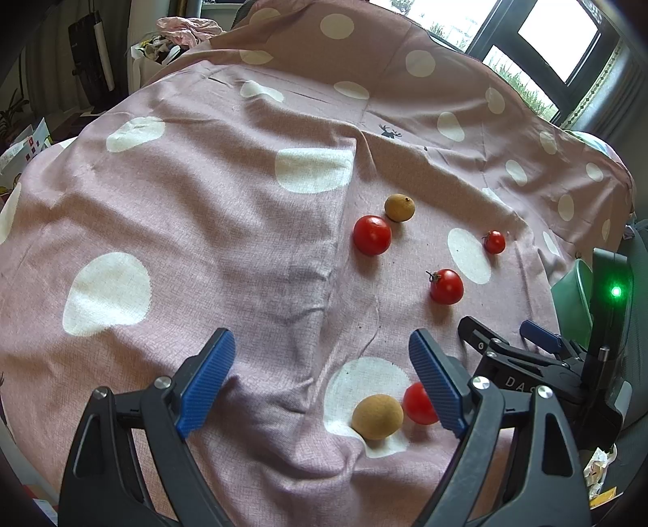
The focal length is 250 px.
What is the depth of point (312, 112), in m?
0.282
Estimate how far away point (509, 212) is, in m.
0.263
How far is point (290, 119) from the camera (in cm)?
21.7
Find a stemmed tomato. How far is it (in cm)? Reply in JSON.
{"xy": [446, 286], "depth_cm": 17.1}
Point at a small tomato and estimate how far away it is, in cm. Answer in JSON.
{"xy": [494, 242], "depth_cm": 23.8}
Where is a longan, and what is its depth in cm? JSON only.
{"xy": [399, 208], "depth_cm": 20.3}
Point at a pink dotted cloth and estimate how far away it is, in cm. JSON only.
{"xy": [203, 211], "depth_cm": 15.6}
